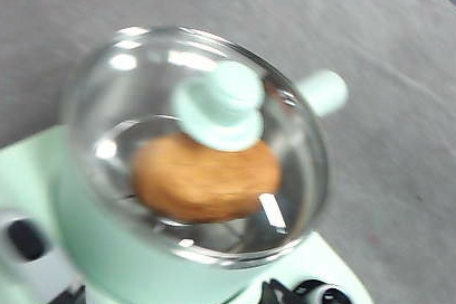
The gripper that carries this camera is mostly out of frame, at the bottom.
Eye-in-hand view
Distance from the end of the fingers to the potato at (205,179), please. approx. 16.3 centimetres
